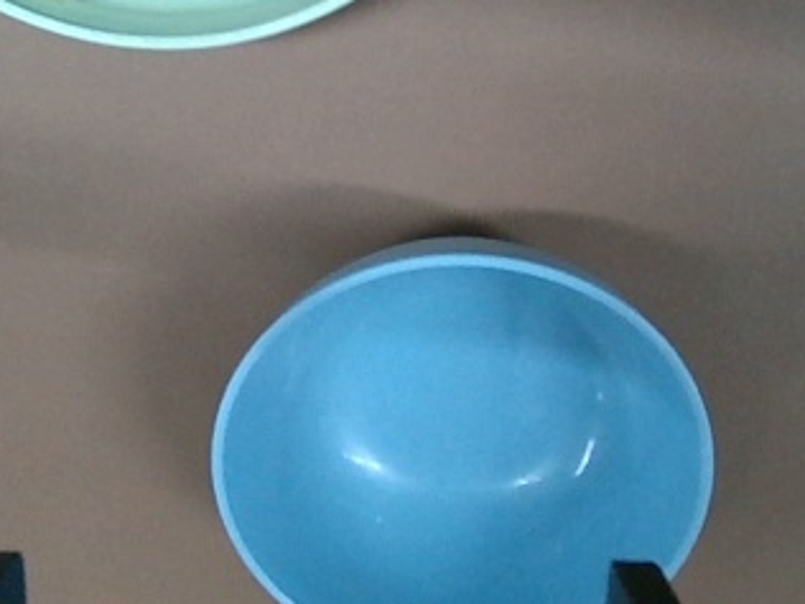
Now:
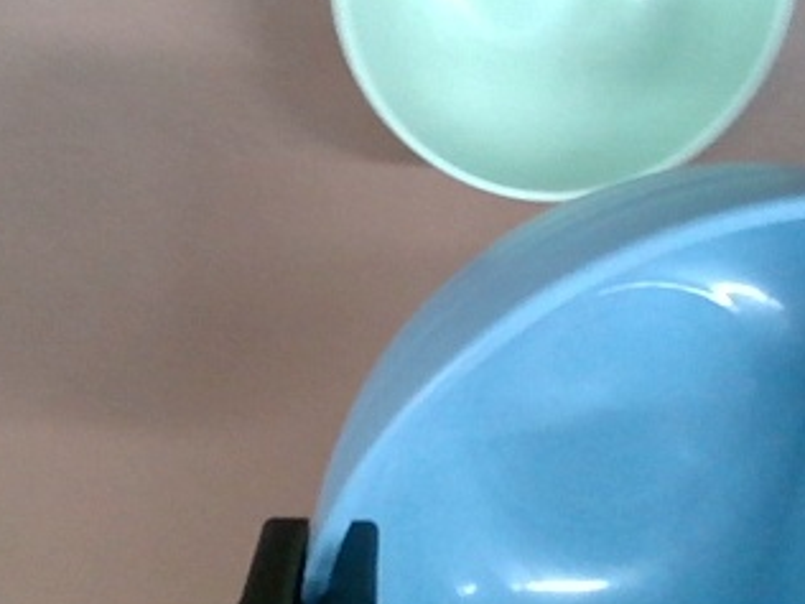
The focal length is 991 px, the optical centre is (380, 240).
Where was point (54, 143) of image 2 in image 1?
[642, 54]
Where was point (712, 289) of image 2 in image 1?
out of view
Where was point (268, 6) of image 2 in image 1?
out of view
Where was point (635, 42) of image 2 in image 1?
out of view
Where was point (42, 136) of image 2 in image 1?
[629, 44]
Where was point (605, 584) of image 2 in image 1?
out of view
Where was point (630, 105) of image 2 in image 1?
out of view
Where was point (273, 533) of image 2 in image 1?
on the gripper
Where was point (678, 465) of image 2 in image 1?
out of view
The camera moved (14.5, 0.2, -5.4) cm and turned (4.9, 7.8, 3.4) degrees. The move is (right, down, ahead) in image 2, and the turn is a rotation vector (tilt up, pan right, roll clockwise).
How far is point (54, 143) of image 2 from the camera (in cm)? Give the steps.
Same point in image 1: (642, 54)
Lens distortion: small
Without the rotation = (642, 54) rotated by (-4.9, -7.8, -3.4) degrees = (491, 134)
Shift in x = 491 - 54 = 437 px
Pixels from centre = 491 - 380 = 111 px
Depth = (focal length * move right - pixels from centre * move ahead) / shift = (991 * 14.5 - 111 * (-5.4)) / 437 = (14369.5 - (-599.4)) / 437 = 14968.9 / 437 = 34.3 cm
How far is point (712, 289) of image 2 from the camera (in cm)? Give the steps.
Same point in image 1: out of view, so can't triangulate
Depth by eye: about 19.0 cm
